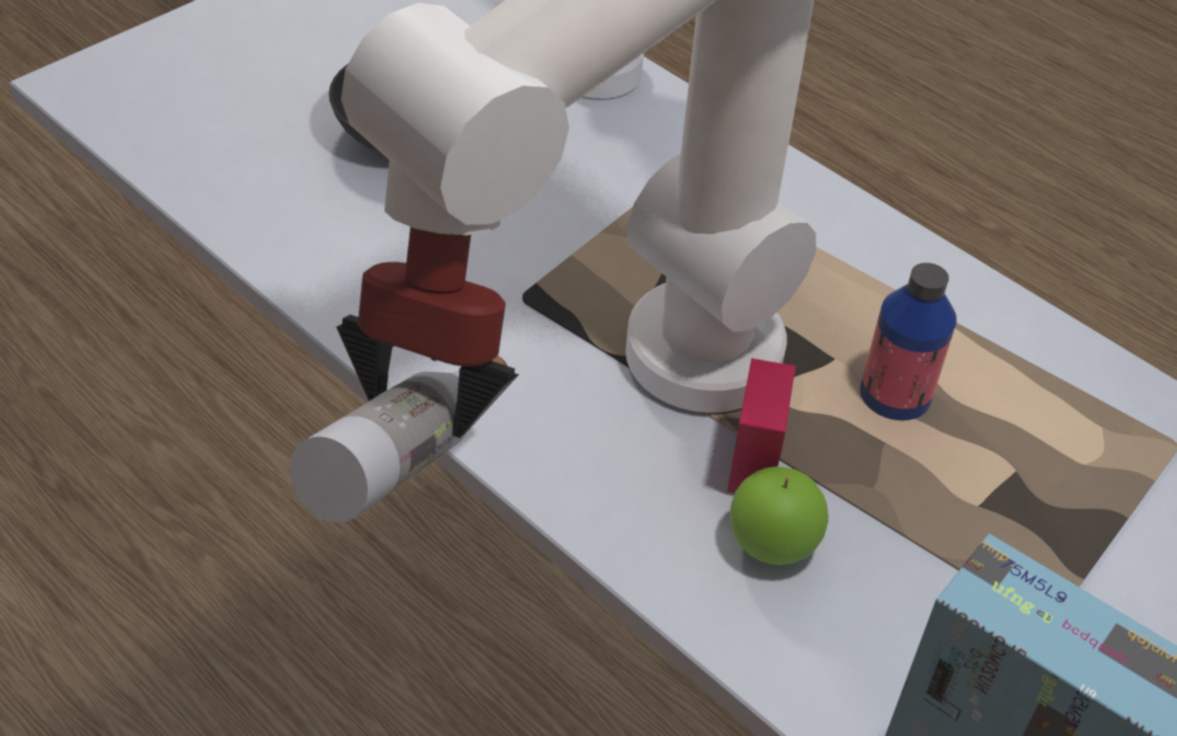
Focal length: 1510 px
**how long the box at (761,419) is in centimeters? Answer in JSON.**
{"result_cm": 8.7}

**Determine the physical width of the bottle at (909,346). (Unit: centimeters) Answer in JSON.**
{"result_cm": 6.0}

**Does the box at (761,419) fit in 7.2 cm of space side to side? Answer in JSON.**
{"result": true}

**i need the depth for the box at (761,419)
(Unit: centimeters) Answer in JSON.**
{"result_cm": 114.5}

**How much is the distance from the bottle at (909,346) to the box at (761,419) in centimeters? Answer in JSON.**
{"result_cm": 14.8}

